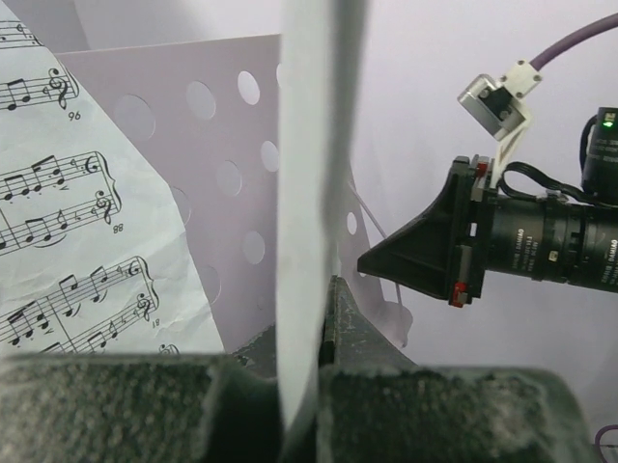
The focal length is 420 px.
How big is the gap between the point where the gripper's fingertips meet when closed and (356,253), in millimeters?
253

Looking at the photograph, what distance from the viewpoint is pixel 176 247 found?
18.0 cm

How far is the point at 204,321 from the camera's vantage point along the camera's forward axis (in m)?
0.194

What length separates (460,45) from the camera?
0.525m

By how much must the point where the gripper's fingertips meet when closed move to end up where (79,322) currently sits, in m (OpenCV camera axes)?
(-0.087, 0.013, 0.001)

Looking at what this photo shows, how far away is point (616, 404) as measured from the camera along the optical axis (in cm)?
64.6

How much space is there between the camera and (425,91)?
56.0 cm

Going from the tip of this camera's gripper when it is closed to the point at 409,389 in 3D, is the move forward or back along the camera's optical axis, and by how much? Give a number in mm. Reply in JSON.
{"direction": "back", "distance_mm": 117}

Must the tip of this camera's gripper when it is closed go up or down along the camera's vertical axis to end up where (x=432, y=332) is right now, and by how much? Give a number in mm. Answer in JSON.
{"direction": "down", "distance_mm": 155}

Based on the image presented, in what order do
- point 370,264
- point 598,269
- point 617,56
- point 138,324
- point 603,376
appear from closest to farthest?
1. point 138,324
2. point 598,269
3. point 370,264
4. point 617,56
5. point 603,376

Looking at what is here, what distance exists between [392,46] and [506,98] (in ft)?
1.110

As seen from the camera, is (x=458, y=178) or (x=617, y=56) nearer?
(x=458, y=178)

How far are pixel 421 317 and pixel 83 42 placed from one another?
697mm

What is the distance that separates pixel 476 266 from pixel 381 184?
14.43 inches

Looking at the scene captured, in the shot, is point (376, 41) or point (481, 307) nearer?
point (376, 41)

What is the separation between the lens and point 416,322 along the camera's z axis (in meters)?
0.699

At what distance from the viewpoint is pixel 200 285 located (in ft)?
0.632

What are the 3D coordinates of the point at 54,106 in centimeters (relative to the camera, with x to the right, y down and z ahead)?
(-8.1, -4.0, 14.1)

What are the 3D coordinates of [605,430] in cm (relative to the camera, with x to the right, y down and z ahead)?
(51.5, 34.6, 66.9)

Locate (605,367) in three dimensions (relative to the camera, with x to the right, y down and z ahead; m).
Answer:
(0.481, 0.220, 0.627)

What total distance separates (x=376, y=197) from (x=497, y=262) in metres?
0.371

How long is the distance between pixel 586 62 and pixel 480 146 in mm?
160

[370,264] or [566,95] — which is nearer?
[370,264]

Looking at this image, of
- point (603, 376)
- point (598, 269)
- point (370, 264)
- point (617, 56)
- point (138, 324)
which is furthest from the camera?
point (603, 376)

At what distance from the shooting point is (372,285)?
394 mm

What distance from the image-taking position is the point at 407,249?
31.4 centimetres

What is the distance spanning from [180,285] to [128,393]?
15.3cm
